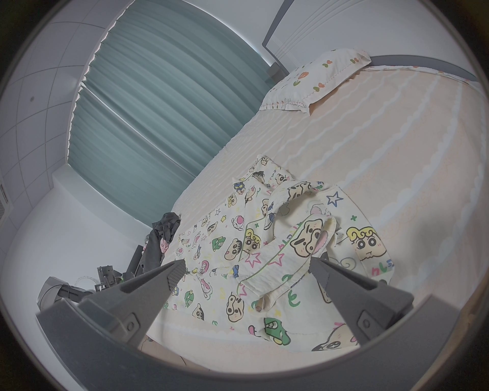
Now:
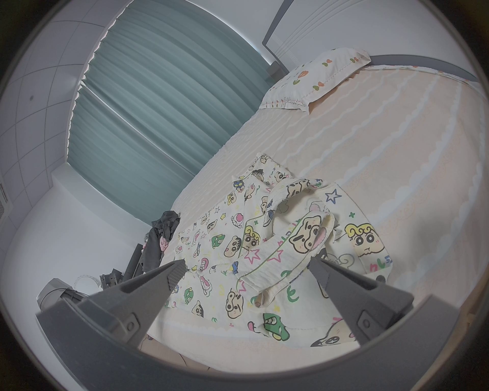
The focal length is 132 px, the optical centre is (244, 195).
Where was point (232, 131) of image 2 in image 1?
[233, 133]
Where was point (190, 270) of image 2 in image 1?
[191, 273]
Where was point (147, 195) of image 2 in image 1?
[148, 197]
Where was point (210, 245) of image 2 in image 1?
[210, 248]
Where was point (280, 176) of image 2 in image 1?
[281, 179]
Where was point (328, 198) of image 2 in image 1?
[330, 201]
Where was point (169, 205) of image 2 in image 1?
[169, 207]
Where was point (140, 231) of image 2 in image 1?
[141, 233]
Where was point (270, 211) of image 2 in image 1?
[270, 214]
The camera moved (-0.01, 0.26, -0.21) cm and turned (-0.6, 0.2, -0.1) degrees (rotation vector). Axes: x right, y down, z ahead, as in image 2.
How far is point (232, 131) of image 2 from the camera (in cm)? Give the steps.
Match in image 1: (233, 133)
Lens distortion: small
Corrected for the turn = (233, 133) rotated by (0.6, -0.2, 0.1) degrees = (233, 131)
Parallax in x = 233 - 232 = 1 px, too small to triangulate
Depth ≈ 150.5 cm
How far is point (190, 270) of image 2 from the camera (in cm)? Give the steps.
Match in image 1: (191, 273)
Lens distortion: too large to triangulate
Depth ≈ 33.4 cm
